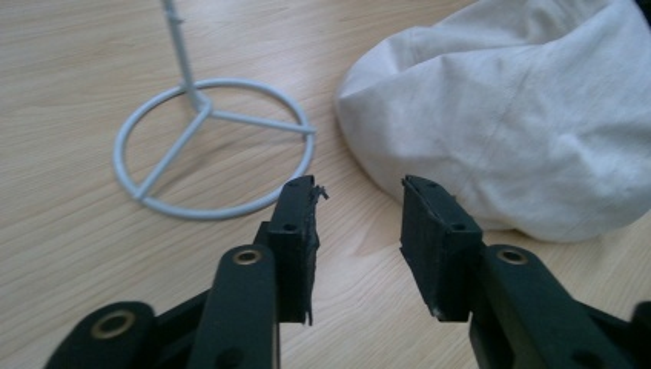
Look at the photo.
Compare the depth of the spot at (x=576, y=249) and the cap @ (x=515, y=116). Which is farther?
The spot at (x=576, y=249).
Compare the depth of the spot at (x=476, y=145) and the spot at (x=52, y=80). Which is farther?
The spot at (x=52, y=80).
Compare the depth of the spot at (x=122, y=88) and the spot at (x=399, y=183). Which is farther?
The spot at (x=122, y=88).
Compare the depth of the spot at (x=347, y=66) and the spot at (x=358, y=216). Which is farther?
The spot at (x=347, y=66).
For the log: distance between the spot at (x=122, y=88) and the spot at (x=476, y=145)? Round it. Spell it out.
Twenty-six centimetres.
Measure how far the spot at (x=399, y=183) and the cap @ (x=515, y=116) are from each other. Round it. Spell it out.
Seven centimetres.
